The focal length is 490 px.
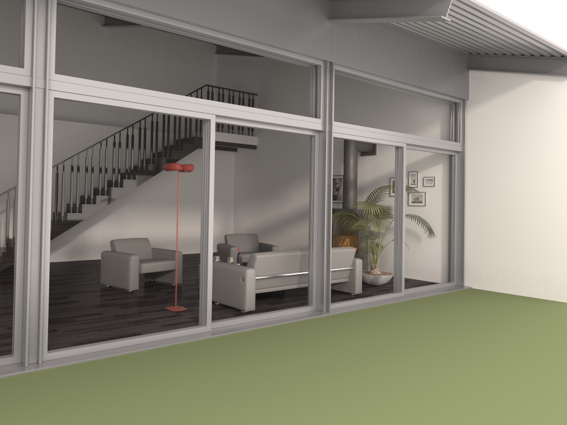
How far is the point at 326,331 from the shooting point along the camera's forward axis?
5119 millimetres

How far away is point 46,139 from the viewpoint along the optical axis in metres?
3.93

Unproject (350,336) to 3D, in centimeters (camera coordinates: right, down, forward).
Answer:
(67, 144, 492)

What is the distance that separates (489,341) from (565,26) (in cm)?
481

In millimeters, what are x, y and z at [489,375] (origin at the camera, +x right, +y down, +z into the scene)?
(1621, 1434, 3865)

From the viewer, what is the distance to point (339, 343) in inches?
184

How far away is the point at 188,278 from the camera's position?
843 cm

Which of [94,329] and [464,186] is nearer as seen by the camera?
[94,329]

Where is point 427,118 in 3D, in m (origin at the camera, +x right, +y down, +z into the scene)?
(2.55, -1.33, 8.67)

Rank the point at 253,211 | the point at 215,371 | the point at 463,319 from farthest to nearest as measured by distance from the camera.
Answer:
the point at 253,211 → the point at 463,319 → the point at 215,371

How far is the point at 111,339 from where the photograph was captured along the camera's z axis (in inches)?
184

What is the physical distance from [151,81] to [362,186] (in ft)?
21.3

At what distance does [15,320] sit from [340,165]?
7361 millimetres

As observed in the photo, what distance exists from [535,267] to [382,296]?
2.41 meters

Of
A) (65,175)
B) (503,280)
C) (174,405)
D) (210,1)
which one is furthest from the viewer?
(65,175)

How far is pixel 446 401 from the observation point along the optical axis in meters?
3.34

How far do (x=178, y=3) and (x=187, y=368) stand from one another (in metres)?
3.31

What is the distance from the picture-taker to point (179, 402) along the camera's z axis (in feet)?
10.6

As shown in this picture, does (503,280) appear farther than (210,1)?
Yes

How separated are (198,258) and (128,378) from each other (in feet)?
25.8

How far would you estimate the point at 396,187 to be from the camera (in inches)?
280

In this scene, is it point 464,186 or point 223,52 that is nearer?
point 464,186

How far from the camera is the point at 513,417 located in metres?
3.10
